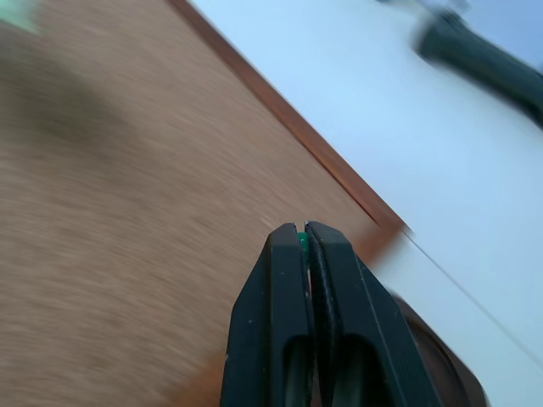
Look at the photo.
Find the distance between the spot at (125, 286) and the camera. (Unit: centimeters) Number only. 14.6
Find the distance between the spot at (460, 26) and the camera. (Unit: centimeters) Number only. 41.6
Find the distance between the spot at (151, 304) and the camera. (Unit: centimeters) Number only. 14.5
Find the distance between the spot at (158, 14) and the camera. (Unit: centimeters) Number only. 26.1
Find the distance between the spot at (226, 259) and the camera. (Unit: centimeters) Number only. 16.8
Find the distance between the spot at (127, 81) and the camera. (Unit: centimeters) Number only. 21.1
